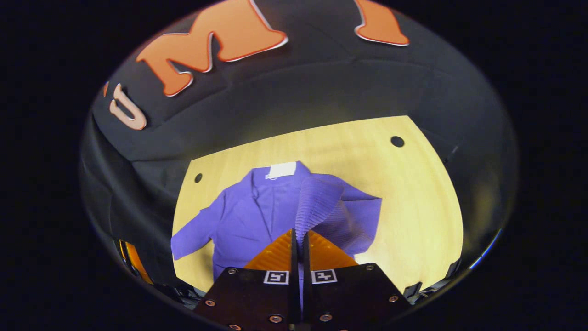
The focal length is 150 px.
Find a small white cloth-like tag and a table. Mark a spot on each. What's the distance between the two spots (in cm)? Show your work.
Small white cloth-like tag: pixel (281, 170), depth ≈ 47.5 cm
Table: pixel (414, 202), depth ≈ 30.0 cm
Difference across the image ≈ 38.5 cm
Depth difference = 47.5 - 30.0 = 17.5 cm
Straight-line distance = sqrt(difference across the image^2 + depth difference^2) = sqrt(38.5^2 + 17.5^2) = 42.3 cm
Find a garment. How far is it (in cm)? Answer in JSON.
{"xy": [247, 220], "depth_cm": 38.8}
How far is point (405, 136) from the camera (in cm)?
42.6
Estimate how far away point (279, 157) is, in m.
0.524
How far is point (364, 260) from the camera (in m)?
0.261
